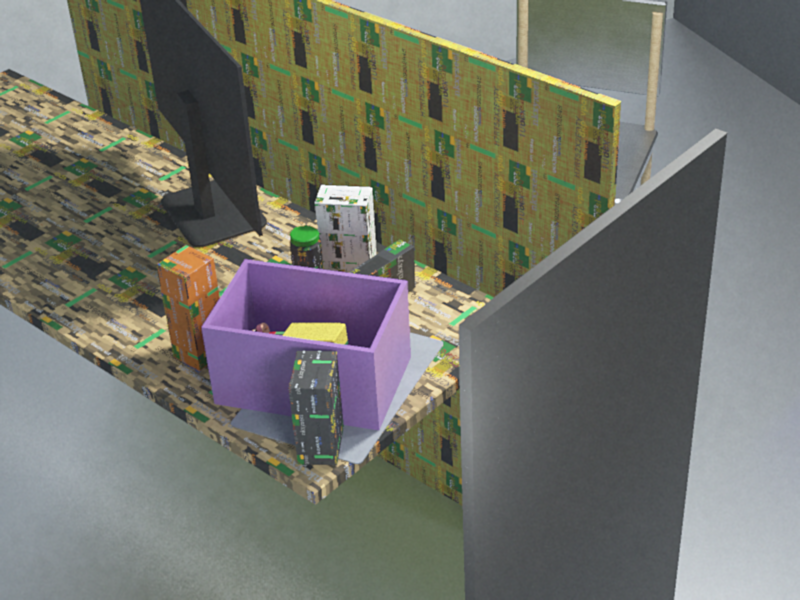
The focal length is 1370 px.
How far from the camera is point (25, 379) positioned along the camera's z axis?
389.6cm

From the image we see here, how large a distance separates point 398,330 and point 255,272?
0.943 ft

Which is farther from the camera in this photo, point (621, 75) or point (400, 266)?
point (621, 75)

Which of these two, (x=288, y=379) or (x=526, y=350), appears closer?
(x=526, y=350)

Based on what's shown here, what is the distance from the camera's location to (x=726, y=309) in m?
4.009

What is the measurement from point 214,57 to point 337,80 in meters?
0.494

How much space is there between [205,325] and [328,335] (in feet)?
0.675

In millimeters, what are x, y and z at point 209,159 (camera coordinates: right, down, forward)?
(-383, -282, 2759)

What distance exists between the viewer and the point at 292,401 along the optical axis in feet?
7.148

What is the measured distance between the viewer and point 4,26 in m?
4.415

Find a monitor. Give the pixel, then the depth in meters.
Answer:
(204,125), 2.712 meters

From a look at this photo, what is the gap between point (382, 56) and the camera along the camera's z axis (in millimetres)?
2814

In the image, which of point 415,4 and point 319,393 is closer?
point 319,393

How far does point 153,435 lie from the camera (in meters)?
3.684

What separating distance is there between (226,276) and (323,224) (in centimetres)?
23.2

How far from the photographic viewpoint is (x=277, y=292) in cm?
245.7

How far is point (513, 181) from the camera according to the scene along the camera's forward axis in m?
2.731

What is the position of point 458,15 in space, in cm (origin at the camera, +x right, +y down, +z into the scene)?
(21.8, -105.8, 511.1)
